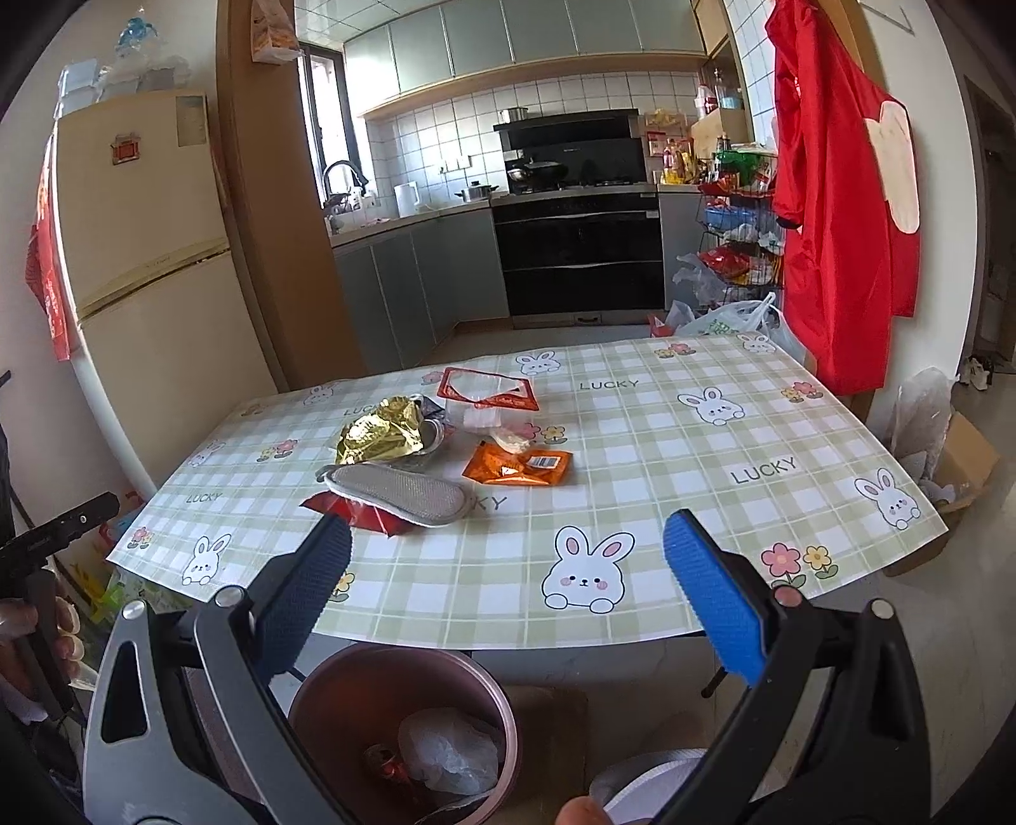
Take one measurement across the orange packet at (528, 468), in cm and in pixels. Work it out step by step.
Actual span ≈ 12.1 cm
Edges: (468, 461), (567, 473)
Span in the image = √((567 − 468)² + (473 − 461)²) = 100 px
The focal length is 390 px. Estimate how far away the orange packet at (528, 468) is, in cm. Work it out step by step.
Distance = focal length × actual span / span in the image = 390 × 12.1 / 100 = 47.2 cm
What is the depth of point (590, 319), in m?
2.200
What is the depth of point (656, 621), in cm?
26.2
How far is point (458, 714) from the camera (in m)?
0.427
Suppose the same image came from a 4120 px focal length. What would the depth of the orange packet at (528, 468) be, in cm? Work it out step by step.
Distance = focal length × actual span / span in the image = 4120 × 12.1 / 100 = 498.5 cm
